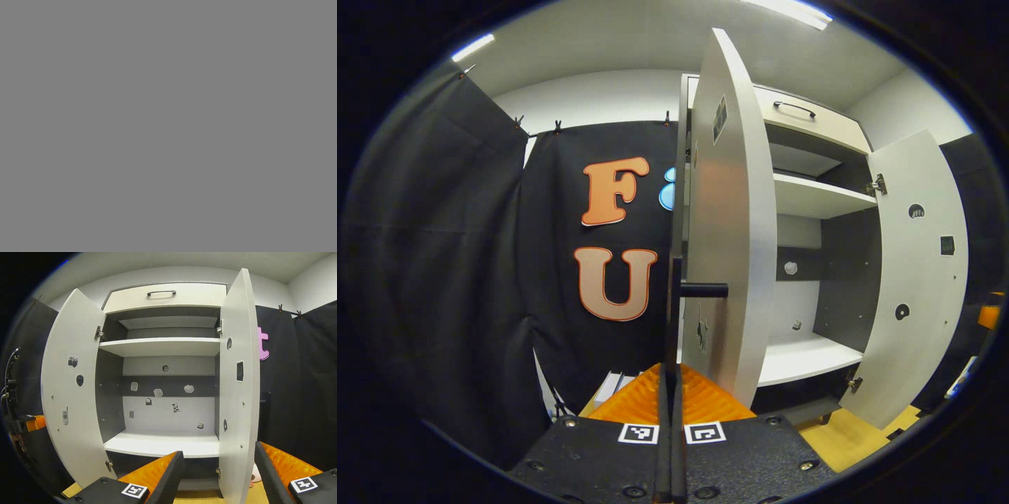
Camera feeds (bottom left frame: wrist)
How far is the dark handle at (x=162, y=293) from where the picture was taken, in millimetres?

500 millimetres

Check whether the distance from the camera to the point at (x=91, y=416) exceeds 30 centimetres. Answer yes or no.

Yes

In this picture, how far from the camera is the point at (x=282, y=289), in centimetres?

124.6 centimetres

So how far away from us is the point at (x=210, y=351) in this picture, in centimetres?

61.6 centimetres

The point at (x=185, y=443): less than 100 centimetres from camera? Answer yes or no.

Yes

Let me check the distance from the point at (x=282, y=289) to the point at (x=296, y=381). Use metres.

1.665 metres

